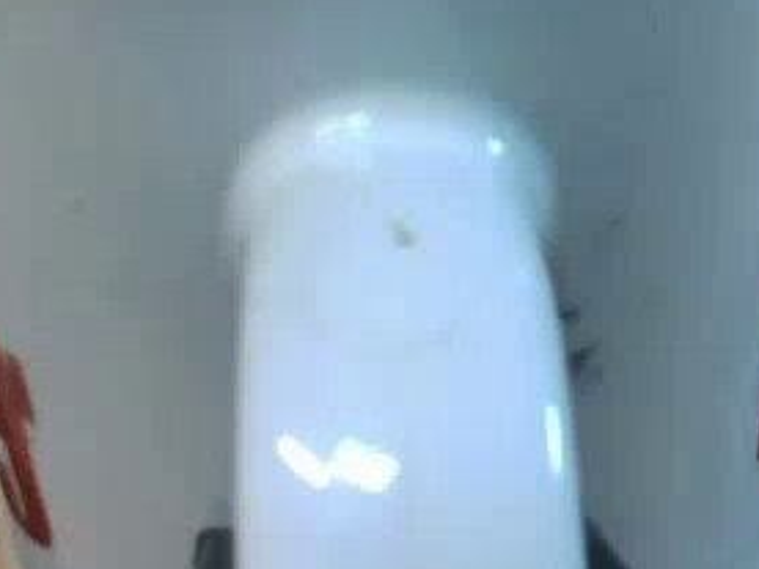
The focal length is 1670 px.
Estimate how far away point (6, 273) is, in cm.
12.3
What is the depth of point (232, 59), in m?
0.102
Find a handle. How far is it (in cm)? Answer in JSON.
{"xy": [411, 548], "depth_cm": 8.1}
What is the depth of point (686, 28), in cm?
11.2
